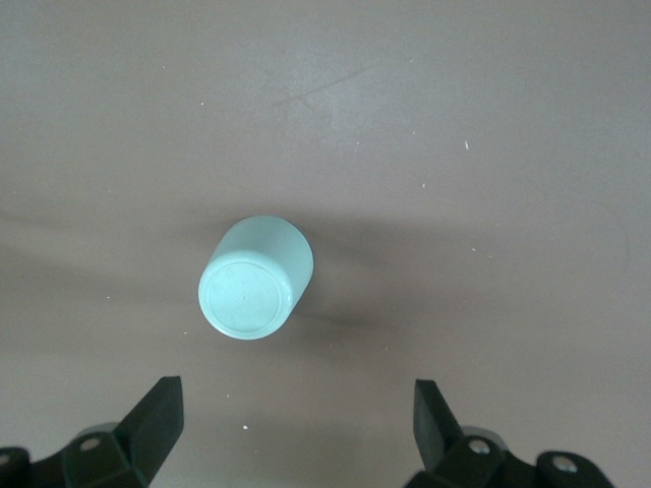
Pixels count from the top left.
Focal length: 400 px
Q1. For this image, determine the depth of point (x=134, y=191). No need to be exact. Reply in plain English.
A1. The camera is 304 mm from point (x=134, y=191).

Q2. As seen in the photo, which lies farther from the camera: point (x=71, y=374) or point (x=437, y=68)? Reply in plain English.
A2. The farther one is point (x=71, y=374).

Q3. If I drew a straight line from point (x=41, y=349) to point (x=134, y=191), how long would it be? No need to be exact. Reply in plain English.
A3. I get 165 mm.

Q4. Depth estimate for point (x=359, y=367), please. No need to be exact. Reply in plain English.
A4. 330 mm or so.

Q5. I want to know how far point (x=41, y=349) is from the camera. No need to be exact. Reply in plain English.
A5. That's 335 mm.

